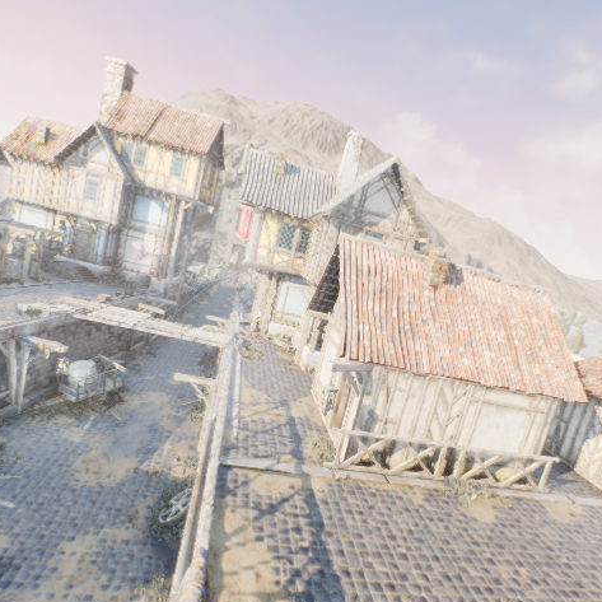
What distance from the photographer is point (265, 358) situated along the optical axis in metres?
19.4

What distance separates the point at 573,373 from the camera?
11.7 metres

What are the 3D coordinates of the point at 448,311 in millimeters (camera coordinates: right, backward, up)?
(4452, -11821, -318)

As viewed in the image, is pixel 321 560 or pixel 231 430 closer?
pixel 321 560

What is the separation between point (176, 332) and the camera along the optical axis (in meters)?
19.5

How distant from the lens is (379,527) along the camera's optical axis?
27.0 feet

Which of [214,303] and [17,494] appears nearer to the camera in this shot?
[17,494]

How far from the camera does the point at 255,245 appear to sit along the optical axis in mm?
22174

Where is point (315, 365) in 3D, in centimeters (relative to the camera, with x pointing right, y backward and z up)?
(71, -1871, -303)

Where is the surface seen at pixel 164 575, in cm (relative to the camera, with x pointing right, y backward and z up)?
(-332, -1005, -680)

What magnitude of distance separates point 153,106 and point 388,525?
102ft

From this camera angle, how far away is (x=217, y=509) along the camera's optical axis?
7.87m

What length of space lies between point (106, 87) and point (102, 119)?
2.12 metres

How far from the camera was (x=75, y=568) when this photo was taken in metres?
9.88

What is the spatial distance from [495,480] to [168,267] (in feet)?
89.9

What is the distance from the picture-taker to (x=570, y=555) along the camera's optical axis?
845 cm

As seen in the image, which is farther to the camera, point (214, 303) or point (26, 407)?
point (214, 303)

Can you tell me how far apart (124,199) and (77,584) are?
24710 millimetres

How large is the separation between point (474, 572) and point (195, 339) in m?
15.0

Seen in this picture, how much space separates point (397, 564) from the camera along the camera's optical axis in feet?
23.7

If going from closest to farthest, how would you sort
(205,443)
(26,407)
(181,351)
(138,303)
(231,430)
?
(205,443) → (231,430) → (26,407) → (138,303) → (181,351)

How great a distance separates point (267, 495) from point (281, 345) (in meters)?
13.3

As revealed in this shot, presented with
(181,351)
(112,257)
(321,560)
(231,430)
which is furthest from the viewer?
(112,257)
